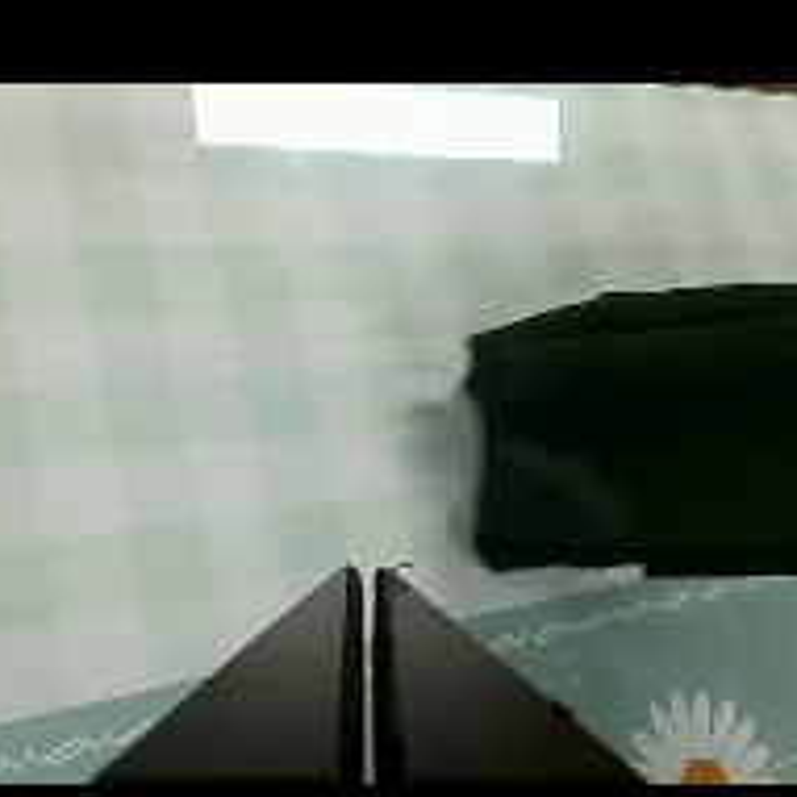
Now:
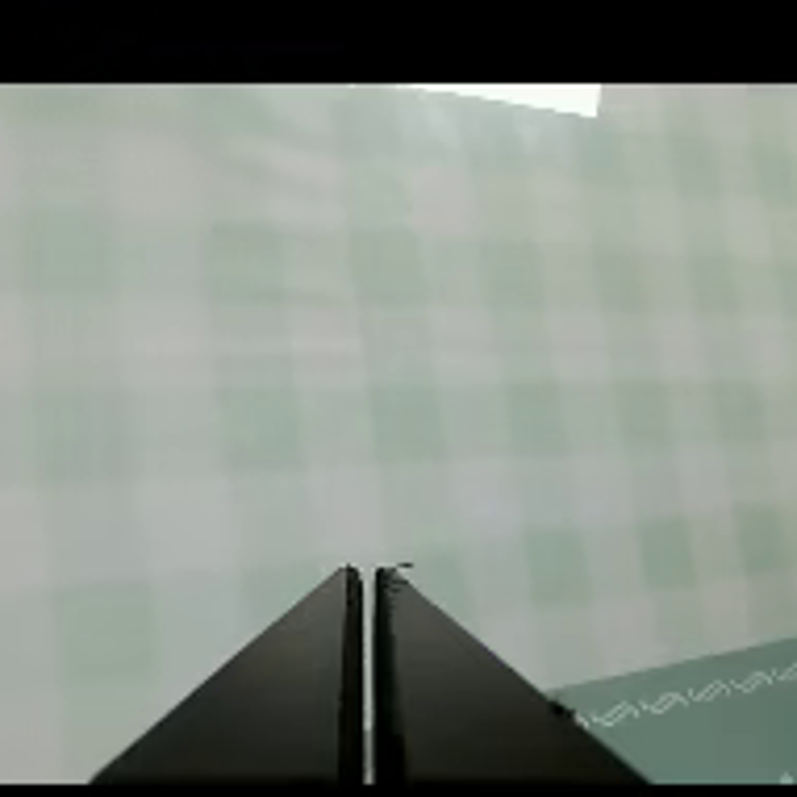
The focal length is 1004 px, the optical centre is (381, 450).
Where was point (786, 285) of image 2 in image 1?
[640, 259]
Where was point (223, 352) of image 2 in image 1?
[102, 353]
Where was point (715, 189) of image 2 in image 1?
[561, 181]
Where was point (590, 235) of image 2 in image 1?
[441, 230]
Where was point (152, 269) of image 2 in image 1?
[33, 288]
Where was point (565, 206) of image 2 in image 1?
[415, 207]
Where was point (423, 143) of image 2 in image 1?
[275, 165]
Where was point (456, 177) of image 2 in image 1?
[309, 190]
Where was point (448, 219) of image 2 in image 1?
[304, 226]
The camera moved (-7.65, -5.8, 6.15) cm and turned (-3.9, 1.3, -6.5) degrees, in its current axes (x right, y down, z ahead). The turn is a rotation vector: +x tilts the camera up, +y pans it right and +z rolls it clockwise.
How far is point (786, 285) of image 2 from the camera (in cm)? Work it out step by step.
Same point in image 1: (640, 259)
Lens distortion: small
Without the rotation = (640, 259) rotated by (3.9, -1.3, 6.5) degrees = (643, 218)
Shift in x = 643 - 786 = -143 px
Pixels from centre = 643 - 381 = 262 px
Depth = (focal length * move right - pixels from centre * move ahead) / shift = (1004 * (-7.65) - 262 * 6.15) / (-143) = (-7680.6 - 1611.3) / (-143) = -9291.9 / (-143) = 65.0 cm
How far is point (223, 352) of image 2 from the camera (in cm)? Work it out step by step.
Same point in image 1: (102, 353)
Lens distortion: small
Without the rotation = (102, 353) rotated by (3.9, -1.3, 6.5) degrees = (91, 250)
Shift in x = 91 - 223 = -132 px
Pixels from centre = 91 - 381 = -290 px
Depth = (focal length * move right - pixels from centre * move ahead) / shift = (1004 * (-7.65) - (-290) * 6.15) / (-132) = (-7680.6 - (-1783.5)) / (-132) = -5897.1 / (-132) = 44.7 cm
